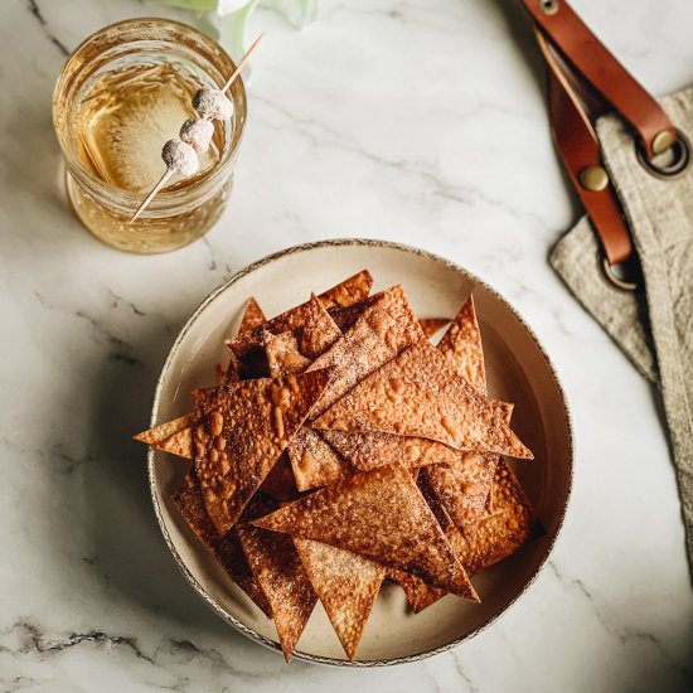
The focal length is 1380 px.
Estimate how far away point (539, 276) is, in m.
0.73
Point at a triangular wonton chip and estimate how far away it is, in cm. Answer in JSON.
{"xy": [378, 526], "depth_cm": 60.7}
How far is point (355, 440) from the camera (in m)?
0.61
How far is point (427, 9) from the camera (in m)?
0.74
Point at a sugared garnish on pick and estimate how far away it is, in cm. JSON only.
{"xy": [195, 132], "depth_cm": 61.4}
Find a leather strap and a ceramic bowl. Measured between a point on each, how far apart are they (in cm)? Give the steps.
Leather strap: pixel (582, 158), depth ~ 73.2 cm
Ceramic bowl: pixel (504, 383), depth ~ 67.9 cm
Gap in the image plane ~ 12.8 cm
Depth gap = 73.2 - 67.9 = 5.3 cm
Distance = sqrt(gap in the image plane**2 + depth gap**2) = sqrt(12.8**2 + 5.3**2) = 13.9 cm
